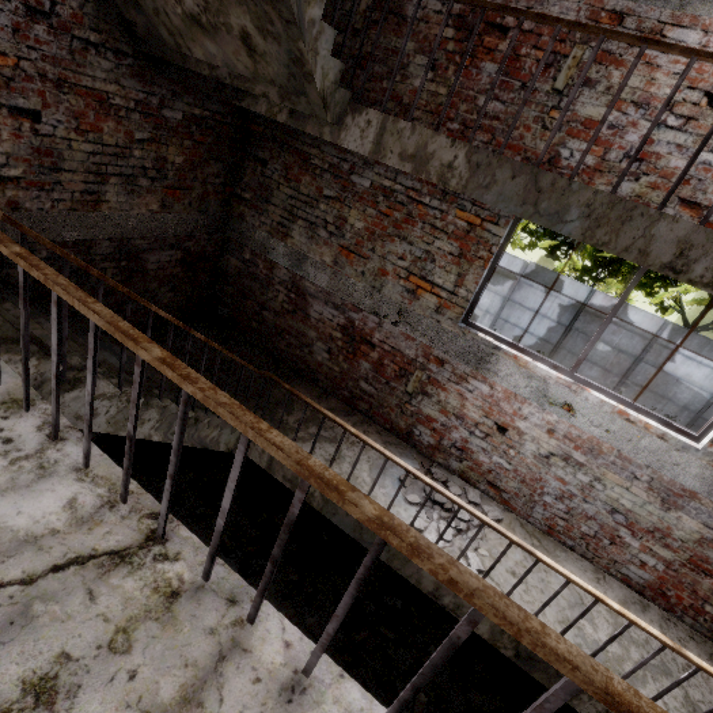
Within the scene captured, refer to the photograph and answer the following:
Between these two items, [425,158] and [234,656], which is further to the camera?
[425,158]

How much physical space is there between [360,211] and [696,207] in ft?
10.6

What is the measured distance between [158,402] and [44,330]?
99cm

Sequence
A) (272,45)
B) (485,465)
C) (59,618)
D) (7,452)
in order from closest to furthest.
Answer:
(59,618)
(7,452)
(272,45)
(485,465)

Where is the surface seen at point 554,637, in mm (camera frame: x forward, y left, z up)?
(1039, -462, -661)

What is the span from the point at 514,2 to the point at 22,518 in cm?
538

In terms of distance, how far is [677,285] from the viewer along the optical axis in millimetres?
19991

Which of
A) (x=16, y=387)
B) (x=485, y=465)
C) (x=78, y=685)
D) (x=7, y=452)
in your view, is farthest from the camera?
(x=485, y=465)

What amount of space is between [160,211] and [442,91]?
3514 millimetres

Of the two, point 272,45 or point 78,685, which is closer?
point 78,685

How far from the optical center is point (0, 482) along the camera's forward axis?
1.69 m

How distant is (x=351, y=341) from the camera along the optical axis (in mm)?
5908

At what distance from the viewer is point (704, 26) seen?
11.9 ft

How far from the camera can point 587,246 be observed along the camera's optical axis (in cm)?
2433

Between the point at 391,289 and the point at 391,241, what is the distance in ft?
1.92

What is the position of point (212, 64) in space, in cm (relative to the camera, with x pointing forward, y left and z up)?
(372, 125, 251)

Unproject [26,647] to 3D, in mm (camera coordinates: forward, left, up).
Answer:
(1285, 1036, -910)

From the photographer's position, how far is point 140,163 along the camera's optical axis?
4770 mm

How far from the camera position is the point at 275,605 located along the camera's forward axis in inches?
206

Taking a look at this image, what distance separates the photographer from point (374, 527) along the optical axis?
3.78ft

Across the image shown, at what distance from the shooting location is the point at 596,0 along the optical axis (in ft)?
12.7

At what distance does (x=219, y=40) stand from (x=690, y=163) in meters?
3.38

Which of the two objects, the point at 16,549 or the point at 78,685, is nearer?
the point at 78,685
